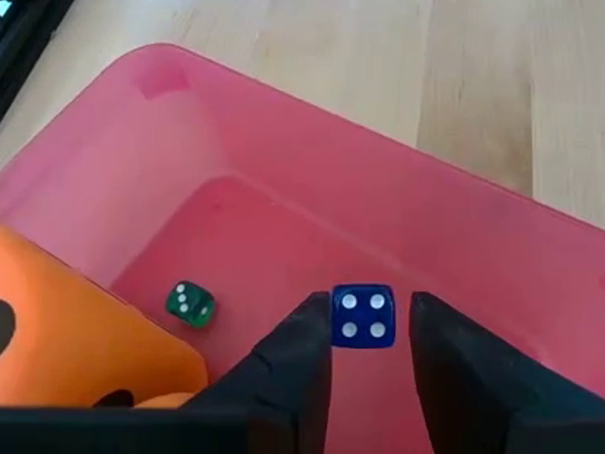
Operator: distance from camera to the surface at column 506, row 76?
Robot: 21.3 cm
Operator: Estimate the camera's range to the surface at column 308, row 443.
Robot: 6.7 cm
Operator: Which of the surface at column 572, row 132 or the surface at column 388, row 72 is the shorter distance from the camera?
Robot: The surface at column 572, row 132
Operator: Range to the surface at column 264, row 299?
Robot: 18.9 cm
